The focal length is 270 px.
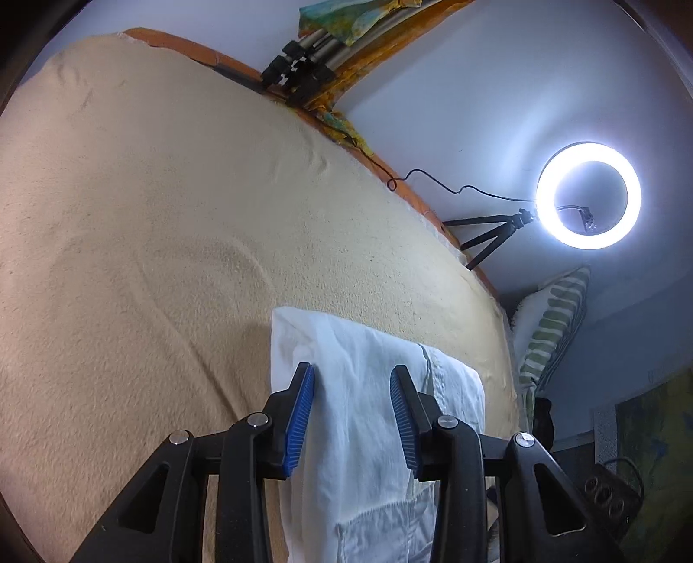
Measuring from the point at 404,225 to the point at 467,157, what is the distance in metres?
0.205

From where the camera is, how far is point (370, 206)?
0.302 metres

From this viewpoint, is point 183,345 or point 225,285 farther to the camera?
point 225,285

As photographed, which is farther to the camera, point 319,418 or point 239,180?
point 239,180

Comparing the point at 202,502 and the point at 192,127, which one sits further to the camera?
the point at 192,127

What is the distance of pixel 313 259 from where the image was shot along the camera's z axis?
0.203 metres

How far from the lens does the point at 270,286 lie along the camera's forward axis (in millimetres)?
165

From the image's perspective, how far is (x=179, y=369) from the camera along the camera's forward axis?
10.9 cm

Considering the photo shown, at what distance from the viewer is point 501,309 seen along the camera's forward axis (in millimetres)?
758

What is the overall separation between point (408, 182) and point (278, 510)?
1.664ft

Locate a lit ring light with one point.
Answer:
(589, 195)

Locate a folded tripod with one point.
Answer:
[303,61]

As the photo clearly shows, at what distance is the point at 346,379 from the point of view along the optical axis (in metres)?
0.142

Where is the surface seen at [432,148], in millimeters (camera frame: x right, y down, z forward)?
(141, -257, 387)

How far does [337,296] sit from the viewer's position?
0.208 m

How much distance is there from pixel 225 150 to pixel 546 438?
1.364 m

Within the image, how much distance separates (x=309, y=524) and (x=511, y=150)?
0.561 m

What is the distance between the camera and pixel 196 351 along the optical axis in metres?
0.119

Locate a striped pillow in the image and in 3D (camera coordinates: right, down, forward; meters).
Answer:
[550,329], at (0.697, 0.109, 0.723)

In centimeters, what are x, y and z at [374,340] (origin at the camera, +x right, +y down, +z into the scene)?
(1.6, 2.8, 17.2)
